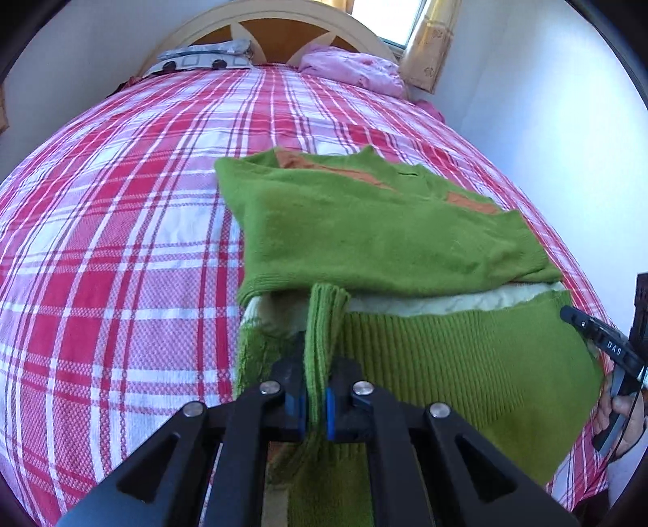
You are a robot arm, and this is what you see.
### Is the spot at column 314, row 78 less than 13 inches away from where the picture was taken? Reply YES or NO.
NO

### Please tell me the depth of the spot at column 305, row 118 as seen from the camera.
about 14.3 inches

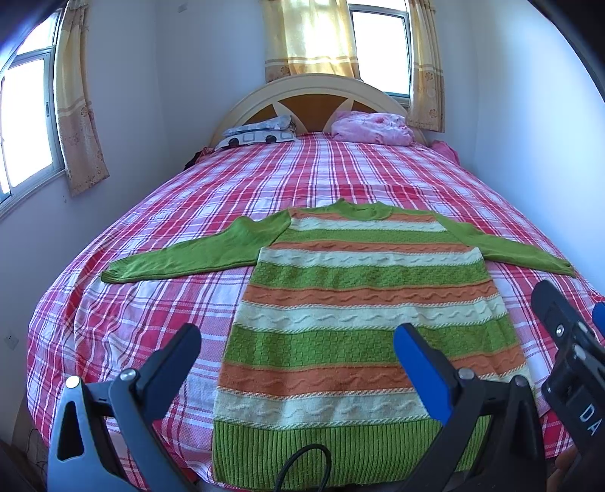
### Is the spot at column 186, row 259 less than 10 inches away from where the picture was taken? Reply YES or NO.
NO

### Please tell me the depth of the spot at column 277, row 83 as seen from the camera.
about 57.4 inches

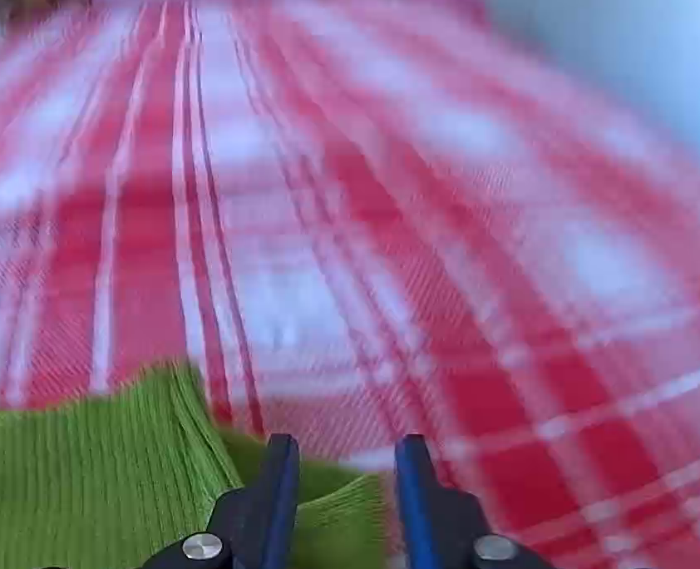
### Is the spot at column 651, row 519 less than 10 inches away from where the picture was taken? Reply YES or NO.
YES

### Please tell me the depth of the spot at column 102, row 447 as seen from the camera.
about 6.1 inches

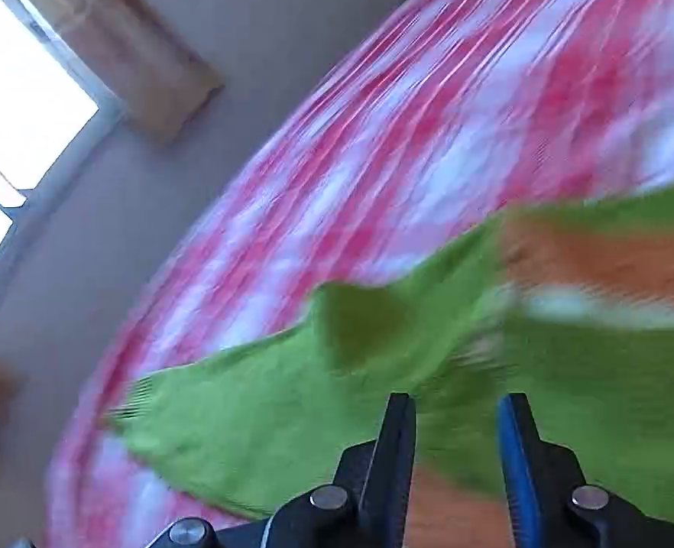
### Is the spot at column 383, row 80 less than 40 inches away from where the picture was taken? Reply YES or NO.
YES

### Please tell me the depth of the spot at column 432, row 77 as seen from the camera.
about 17.7 inches

